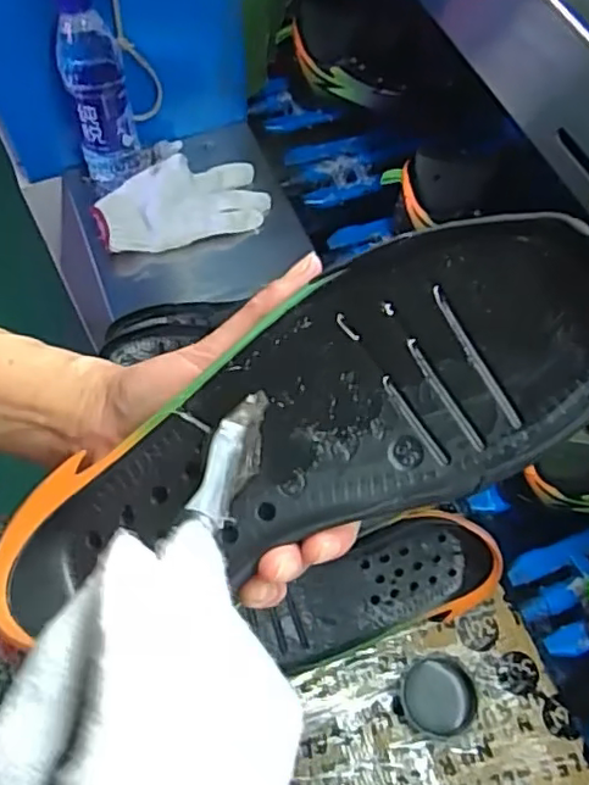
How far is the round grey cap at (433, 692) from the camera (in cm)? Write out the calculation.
Edges: (439, 656), (438, 737)
Actual size ≈ 6.5 cm
Apparent size = √((439 - 438)² + (737 - 656)²) = 81 px
Focal length ≈ 700 px
Depth = focal length × actual size / apparent size = 700 × 6.5 / 81 = 56.2 cm
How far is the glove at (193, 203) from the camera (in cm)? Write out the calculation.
Edges: (100, 232), (268, 193)
Actual size ≈ 19.2 cm
Apparent size = √((268 - 100)² + (232 - 193)²) = 172 px
Depth = focal length × actual size / apparent size = 700 × 19.2 / 172 = 78.1 cm
